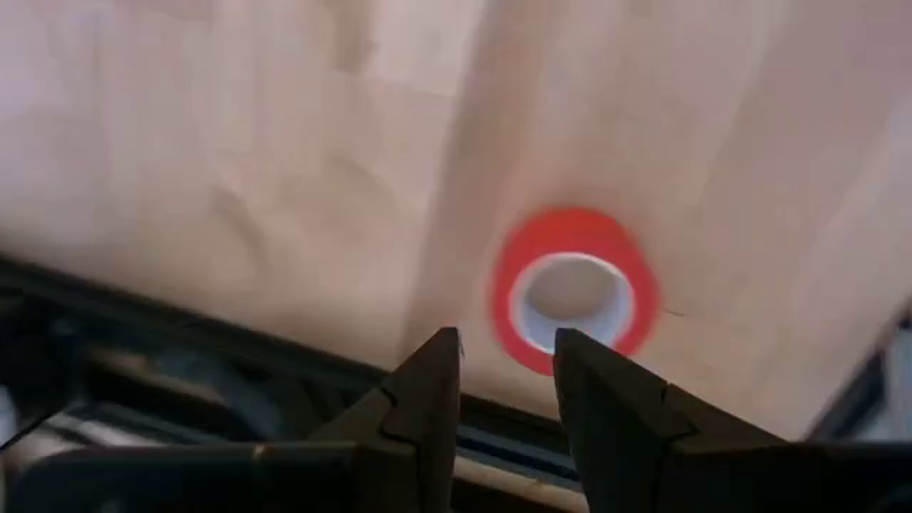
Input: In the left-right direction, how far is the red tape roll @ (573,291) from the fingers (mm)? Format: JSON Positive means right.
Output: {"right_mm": 36}
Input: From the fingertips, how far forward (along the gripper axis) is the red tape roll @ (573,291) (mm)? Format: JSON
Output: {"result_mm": 75}
